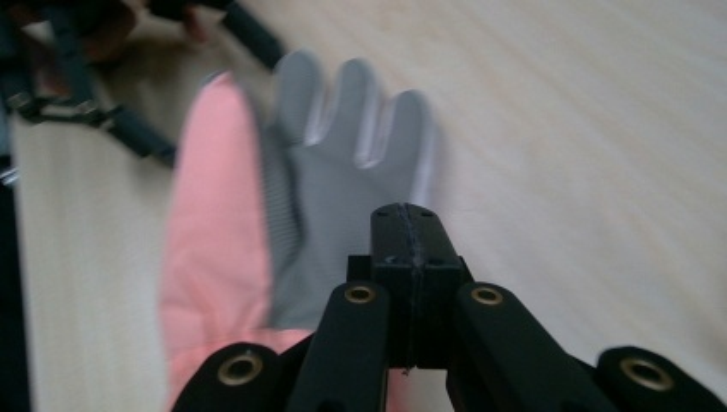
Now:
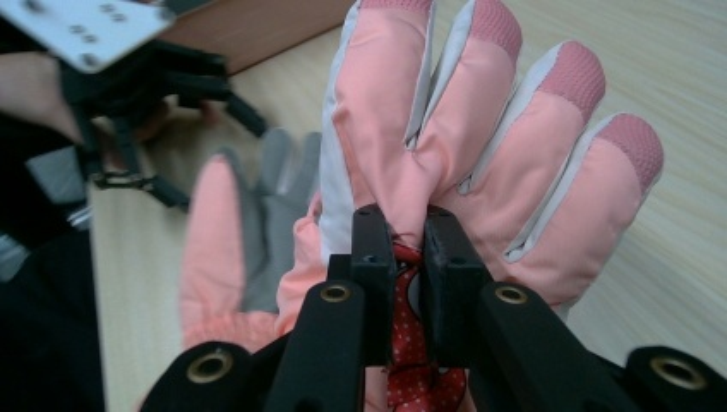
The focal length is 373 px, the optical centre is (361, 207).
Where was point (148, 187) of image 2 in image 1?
[107, 125]
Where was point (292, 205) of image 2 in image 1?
[334, 160]
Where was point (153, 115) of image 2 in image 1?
[112, 24]
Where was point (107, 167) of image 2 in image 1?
[39, 90]
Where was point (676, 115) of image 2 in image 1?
out of view
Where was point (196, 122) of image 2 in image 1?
[176, 45]
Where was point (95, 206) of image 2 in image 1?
[21, 152]
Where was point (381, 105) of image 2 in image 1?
out of view
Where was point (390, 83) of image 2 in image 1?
out of view
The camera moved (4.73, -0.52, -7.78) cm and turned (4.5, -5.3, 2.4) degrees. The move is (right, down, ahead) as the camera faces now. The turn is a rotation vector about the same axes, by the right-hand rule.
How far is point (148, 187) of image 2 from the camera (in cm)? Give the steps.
Same point in image 1: (107, 125)
Lens distortion: small
Without the rotation = (107, 125) rotated by (-4.5, 5.3, -2.4) degrees = (155, 168)
Shift in y = 168 - 187 = -19 px
Pixels from centre = 168 - 207 = -39 px
Depth = (focal length * move down - pixels from centre * move ahead) / shift = (373 * (-0.52) - (-39) * (-7.78)) / (-19) = (-193.96 - 303.42) / (-19) = -497.38 / (-19) = 26.2 cm
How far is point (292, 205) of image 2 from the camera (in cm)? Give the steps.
Same point in image 1: (334, 160)
Lens distortion: small
Without the rotation = (334, 160) rotated by (-4.5, 5.3, -2.4) degrees = (367, 190)
Shift in x = 367 - 292 = 75 px
Pixels from centre = 367 - 361 = 6 px
Depth = (focal length * move right - pixels from centre * move ahead) / shift = (373 * 4.73 - 6 * (-7.78)) / 75 = (1764.29 - (-46.68)) / 75 = 1810.97 / 75 = 24.1 cm
